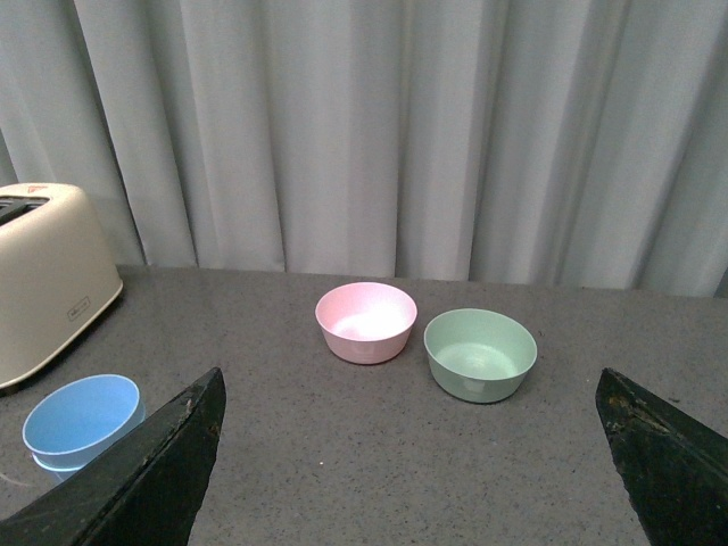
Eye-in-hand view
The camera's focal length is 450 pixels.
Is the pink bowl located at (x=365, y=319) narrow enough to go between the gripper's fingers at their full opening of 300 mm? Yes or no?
yes

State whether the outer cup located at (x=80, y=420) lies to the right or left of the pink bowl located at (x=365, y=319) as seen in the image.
left

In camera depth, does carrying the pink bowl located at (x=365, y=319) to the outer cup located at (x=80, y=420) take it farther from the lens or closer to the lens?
closer

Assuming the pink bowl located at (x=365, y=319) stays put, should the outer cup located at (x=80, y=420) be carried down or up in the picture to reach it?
up

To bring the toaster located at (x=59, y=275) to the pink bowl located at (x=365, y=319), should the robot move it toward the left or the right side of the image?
right

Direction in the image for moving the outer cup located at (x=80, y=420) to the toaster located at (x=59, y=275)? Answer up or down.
up

